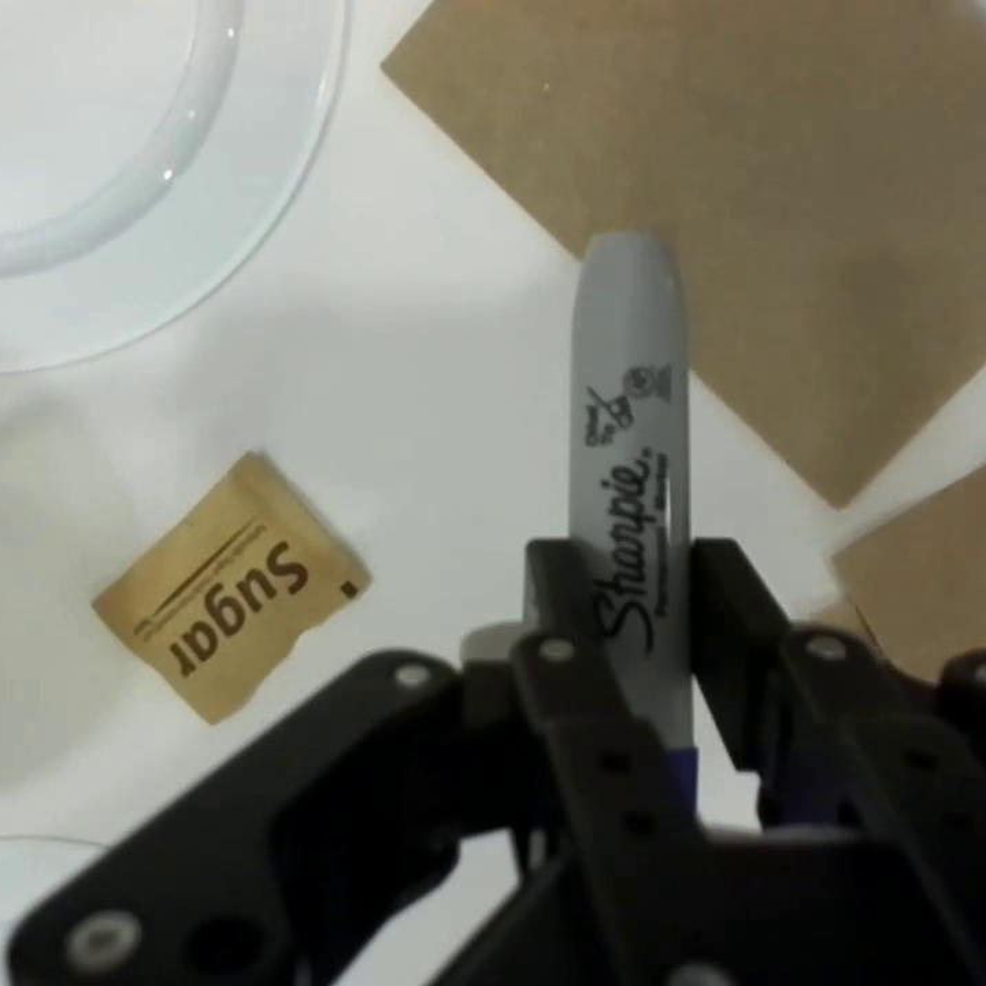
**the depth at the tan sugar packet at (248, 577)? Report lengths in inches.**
I'd estimate 10.5 in.

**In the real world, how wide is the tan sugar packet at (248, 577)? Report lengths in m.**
0.061 m, roughly.

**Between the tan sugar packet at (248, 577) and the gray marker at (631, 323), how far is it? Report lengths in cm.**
About 13.8 cm apart.

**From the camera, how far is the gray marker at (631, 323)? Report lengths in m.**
0.170 m, roughly.

